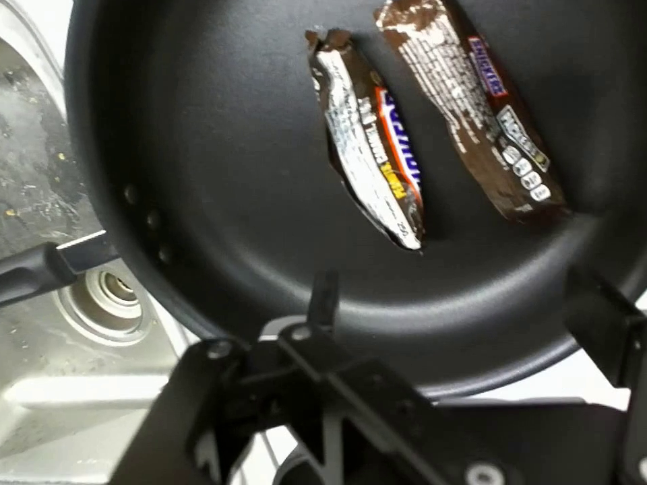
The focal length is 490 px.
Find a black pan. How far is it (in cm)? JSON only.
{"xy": [232, 217], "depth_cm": 29.7}
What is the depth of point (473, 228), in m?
0.283
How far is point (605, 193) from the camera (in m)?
0.252
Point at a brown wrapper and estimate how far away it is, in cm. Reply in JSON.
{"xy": [439, 44], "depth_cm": 21.5}
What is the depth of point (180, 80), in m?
0.260
